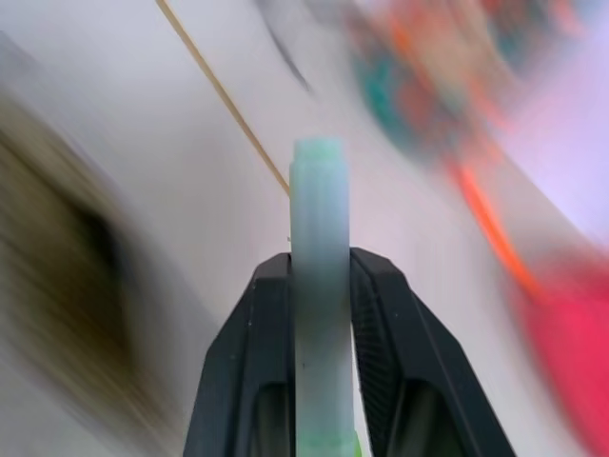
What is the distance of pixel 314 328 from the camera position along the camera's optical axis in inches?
3.61

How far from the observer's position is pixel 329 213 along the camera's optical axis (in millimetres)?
91

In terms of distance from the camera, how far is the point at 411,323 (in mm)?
65

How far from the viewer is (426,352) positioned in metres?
0.062

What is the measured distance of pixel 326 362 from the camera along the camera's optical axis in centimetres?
9.3

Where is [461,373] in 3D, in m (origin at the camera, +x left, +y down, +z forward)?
(-0.026, 0.024, 0.061)

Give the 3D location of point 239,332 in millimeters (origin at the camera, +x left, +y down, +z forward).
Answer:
(10, 19, 66)

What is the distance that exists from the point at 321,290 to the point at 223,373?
36mm

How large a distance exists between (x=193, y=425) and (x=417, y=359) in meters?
0.036

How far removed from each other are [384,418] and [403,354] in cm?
1.2

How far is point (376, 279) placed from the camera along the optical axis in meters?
0.075

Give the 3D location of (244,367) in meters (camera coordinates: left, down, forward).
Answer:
(0.009, 0.023, 0.060)

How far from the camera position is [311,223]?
0.091m

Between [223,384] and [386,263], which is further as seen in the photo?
[386,263]

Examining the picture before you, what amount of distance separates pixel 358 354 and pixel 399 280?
0.019 metres

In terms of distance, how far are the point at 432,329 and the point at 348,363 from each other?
35mm

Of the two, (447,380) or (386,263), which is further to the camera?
(386,263)

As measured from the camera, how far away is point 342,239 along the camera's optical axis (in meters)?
0.091

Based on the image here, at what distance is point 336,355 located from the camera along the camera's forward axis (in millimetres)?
93
